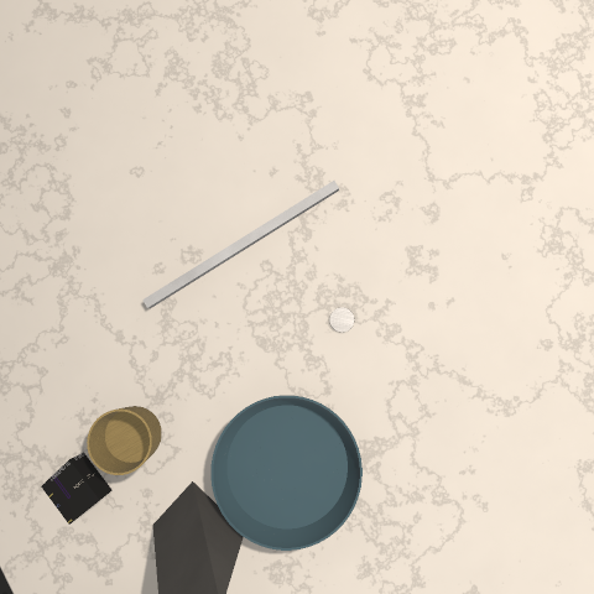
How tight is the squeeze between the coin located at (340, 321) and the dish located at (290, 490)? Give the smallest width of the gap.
2.6 inches
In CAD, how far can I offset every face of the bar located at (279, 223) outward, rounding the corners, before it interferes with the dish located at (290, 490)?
4.7 inches
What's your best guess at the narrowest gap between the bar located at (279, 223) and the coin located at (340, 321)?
3.5 inches
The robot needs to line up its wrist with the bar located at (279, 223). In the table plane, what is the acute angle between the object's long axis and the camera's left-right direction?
32 degrees
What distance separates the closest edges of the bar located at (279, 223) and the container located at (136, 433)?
3.3 inches
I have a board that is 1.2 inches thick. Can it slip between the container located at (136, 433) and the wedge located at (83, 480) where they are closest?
no
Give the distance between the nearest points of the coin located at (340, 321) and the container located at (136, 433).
6.7 inches
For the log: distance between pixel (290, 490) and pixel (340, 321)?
5.9 inches
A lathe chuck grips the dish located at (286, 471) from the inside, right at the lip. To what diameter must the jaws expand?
4.7 inches
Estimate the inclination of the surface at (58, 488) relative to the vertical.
58 degrees
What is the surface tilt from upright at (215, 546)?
0 degrees
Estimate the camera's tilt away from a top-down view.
5 degrees
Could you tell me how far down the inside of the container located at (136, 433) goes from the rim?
1.2 inches
